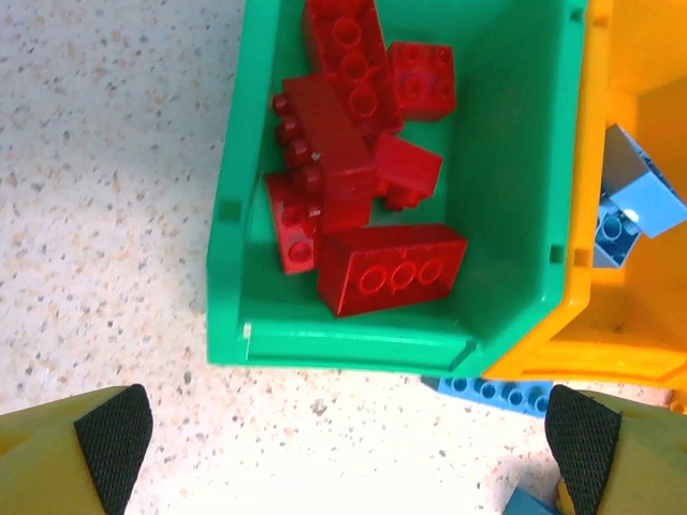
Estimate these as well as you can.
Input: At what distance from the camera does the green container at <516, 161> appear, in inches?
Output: roughly 7 inches
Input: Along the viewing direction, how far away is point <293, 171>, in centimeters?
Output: roughly 19 centimeters
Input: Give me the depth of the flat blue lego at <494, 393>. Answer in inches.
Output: roughly 8 inches
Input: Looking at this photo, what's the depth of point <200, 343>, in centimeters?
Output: roughly 19 centimeters
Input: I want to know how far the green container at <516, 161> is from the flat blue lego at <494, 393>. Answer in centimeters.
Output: roughly 11 centimeters
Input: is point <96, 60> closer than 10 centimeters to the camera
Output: no
